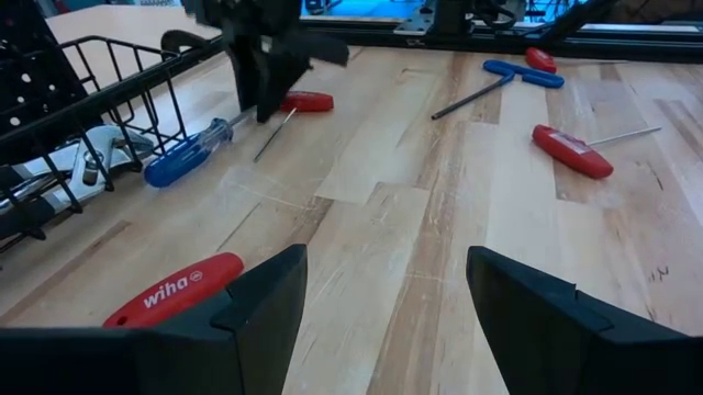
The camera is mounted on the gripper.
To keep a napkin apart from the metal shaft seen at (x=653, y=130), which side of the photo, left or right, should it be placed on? left
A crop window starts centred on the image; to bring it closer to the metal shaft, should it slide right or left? right
